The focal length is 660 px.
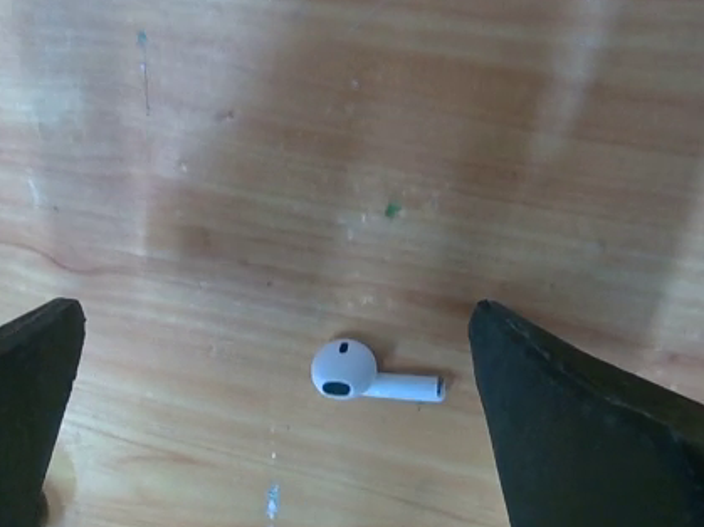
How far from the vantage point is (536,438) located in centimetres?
11.4

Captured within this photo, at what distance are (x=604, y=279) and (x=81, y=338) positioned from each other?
119mm

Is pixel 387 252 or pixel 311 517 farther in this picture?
pixel 311 517

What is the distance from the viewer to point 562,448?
10.4 centimetres

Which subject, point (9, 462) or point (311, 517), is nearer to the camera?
point (9, 462)

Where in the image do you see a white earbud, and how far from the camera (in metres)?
[367,375], 0.158 metres

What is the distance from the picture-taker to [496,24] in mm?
124

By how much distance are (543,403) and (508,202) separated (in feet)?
0.154

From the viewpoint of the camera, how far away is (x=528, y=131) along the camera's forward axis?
0.437 feet

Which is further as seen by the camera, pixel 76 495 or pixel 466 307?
pixel 76 495

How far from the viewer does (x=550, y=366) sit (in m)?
0.109

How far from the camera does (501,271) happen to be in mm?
149

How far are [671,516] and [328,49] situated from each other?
99mm

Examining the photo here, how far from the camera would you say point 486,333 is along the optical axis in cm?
14.4

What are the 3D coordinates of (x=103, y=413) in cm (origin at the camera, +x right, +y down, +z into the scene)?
(-7.6, 4.6, 19.5)

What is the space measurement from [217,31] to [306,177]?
3.7 cm

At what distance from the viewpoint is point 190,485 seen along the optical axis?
20.3 cm

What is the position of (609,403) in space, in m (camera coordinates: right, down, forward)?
(0.035, 0.019, 0.092)
